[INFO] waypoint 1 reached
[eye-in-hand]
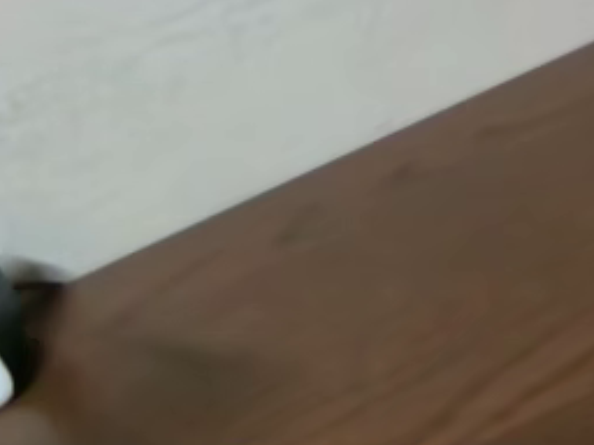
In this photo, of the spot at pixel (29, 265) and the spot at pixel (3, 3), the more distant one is the spot at pixel (29, 265).
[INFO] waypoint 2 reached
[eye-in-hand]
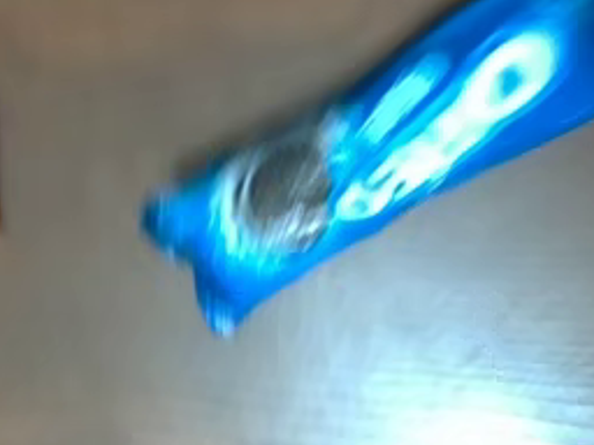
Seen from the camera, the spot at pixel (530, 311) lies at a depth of 292 millimeters.
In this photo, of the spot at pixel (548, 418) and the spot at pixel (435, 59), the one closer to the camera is the spot at pixel (435, 59).
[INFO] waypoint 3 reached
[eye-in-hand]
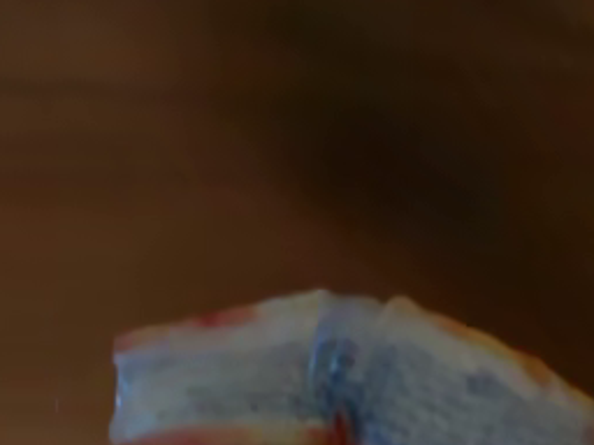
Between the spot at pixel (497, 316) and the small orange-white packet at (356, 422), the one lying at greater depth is the spot at pixel (497, 316).
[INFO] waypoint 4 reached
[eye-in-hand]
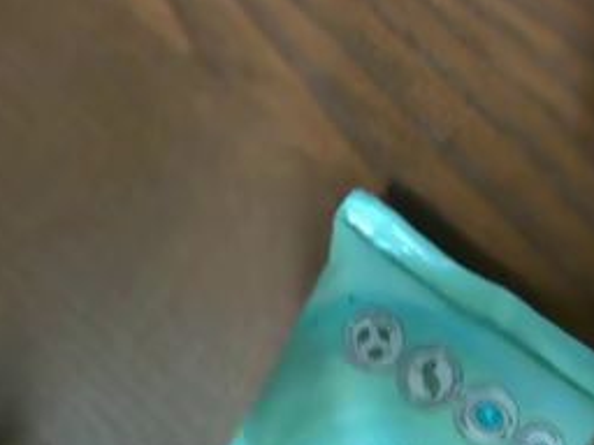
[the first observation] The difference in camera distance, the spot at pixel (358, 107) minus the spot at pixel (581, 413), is 309 millimeters.
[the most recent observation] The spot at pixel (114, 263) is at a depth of 206 millimeters.
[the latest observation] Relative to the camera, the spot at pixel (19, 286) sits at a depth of 207 millimeters.
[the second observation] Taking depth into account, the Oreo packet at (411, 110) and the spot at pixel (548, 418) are 141 millimeters apart.
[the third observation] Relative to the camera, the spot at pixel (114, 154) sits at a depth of 274 millimeters.
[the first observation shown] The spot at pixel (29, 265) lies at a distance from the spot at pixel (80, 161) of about 103 millimeters.
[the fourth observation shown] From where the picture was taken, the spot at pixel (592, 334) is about 194 millimeters away.
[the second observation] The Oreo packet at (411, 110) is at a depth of 262 millimeters.
